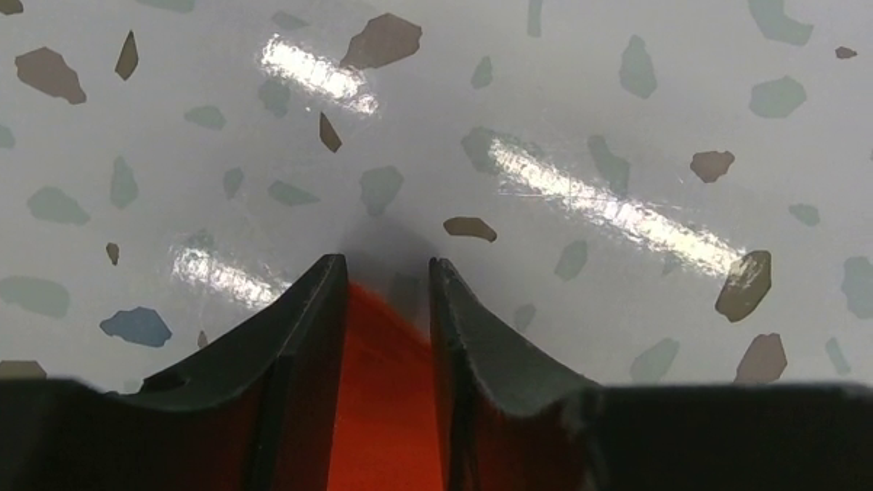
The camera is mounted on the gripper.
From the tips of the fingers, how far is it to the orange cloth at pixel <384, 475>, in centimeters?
6.4 cm
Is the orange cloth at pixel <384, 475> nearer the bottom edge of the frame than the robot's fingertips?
yes
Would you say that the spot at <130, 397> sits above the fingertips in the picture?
no
